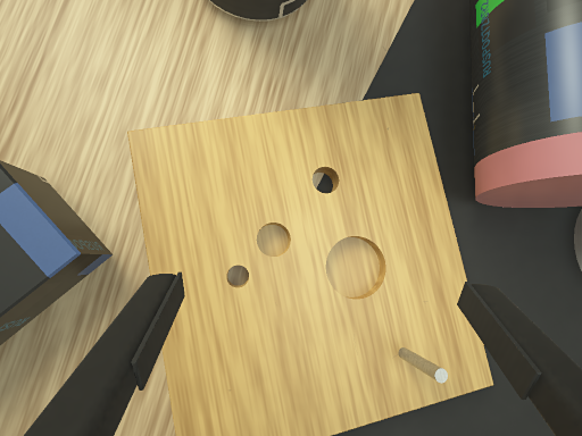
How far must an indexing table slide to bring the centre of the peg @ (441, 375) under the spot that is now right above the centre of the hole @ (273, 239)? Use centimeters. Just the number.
7.7
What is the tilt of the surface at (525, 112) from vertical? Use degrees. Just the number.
21
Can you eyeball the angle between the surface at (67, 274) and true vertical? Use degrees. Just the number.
0
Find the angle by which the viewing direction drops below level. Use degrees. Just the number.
79
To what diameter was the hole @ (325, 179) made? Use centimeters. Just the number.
1.3
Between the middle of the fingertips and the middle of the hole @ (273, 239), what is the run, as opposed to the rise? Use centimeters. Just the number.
1.6
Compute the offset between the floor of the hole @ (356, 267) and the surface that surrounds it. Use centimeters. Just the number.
0.7
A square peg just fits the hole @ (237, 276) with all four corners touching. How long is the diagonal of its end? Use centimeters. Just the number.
1.0
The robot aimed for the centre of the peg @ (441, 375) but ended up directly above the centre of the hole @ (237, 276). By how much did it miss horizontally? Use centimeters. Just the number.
8.1
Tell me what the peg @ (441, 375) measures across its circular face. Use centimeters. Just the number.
0.5
